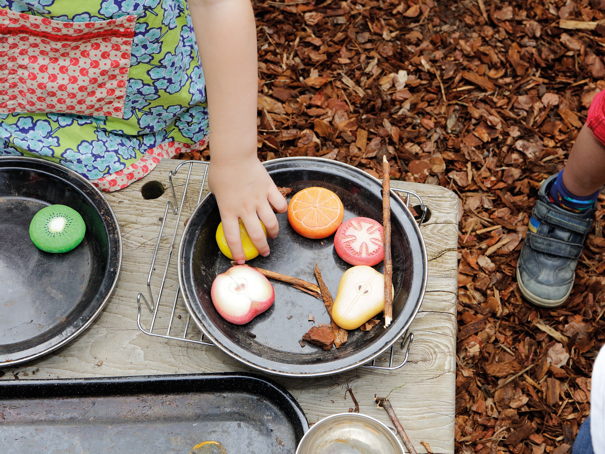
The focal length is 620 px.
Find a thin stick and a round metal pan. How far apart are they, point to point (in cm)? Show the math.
Thin stick: at (387, 238), depth ≈ 68.3 cm
Round metal pan: at (302, 263), depth ≈ 71.5 cm
Difference in the image plane ≈ 9.9 cm
Depth difference = 71.5 - 68.3 = 3.2 cm
Distance = √(difference in the image plane² + depth difference²) = √(9.9² + 3.2²) = 10.4 cm
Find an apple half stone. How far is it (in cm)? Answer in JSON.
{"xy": [242, 294], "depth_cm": 65.3}
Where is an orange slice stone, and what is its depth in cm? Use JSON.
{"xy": [315, 212], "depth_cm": 70.8}
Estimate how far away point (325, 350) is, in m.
0.660
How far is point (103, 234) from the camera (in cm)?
71.8
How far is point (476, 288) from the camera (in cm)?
99.4
